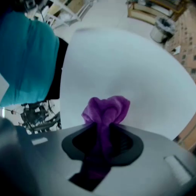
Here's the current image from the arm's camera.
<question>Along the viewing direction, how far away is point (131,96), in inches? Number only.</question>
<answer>6.0</answer>
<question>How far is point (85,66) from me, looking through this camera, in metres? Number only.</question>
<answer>0.182</answer>
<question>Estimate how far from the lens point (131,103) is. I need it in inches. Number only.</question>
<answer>6.2</answer>
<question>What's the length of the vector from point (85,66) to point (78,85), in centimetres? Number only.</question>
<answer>7.4</answer>
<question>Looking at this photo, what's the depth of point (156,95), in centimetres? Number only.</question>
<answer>12.0</answer>
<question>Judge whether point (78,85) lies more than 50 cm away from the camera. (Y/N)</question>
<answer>N.</answer>
